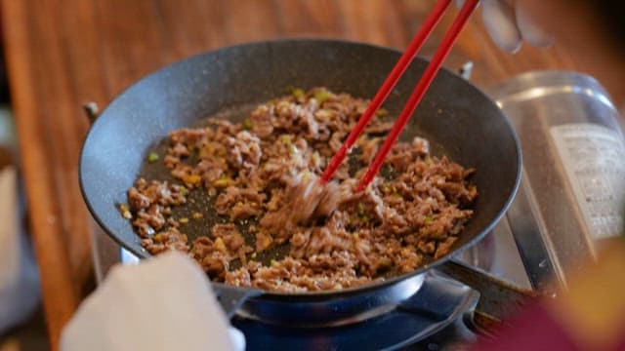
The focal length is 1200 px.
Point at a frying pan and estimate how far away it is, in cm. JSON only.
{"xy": [263, 82], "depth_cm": 90.0}
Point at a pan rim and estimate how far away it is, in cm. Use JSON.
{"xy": [301, 294], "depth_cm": 66.9}
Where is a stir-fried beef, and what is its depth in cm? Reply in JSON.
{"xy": [297, 199], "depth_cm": 77.9}
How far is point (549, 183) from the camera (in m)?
0.82
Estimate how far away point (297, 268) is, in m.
0.74
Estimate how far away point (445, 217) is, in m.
0.78
